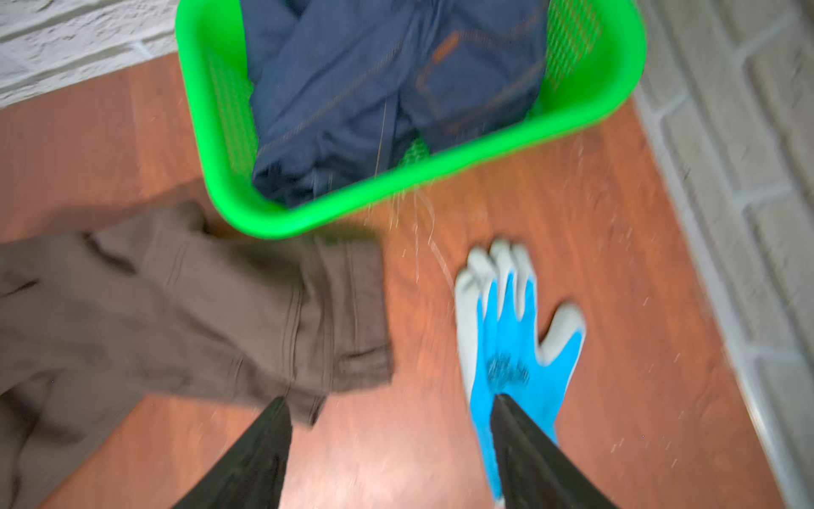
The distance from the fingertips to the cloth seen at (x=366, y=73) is 12.0 inches.
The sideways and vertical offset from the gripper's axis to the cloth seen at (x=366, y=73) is 1.4 inches left and 4.4 inches up.
